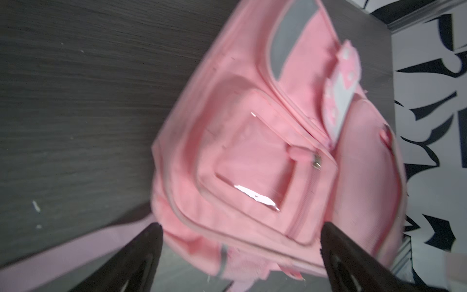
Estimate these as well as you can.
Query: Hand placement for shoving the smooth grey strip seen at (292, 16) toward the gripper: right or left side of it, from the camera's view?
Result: right
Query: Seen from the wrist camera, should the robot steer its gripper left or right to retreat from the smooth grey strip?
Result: left
